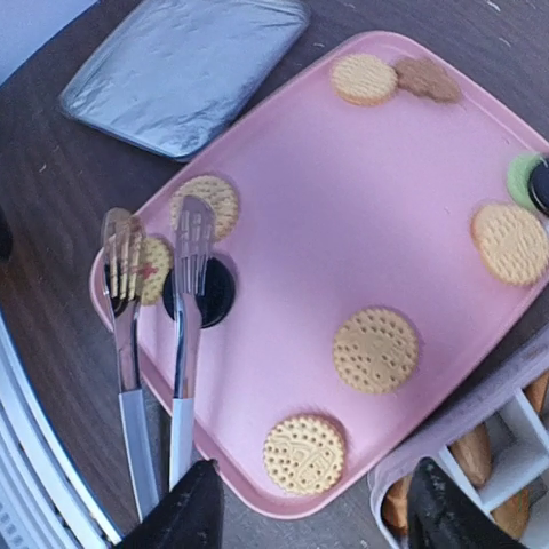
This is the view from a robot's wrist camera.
[request] In the wrist camera image, does the white handle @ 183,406 need to be moved right or left to be at the pink tray @ 361,197? Answer in JSON.
[reply] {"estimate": "right"}
[request] In the picture, does the path from the pink tray @ 361,197 to the white handle go down or up? Answer in JSON.
[reply] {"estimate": "down"}
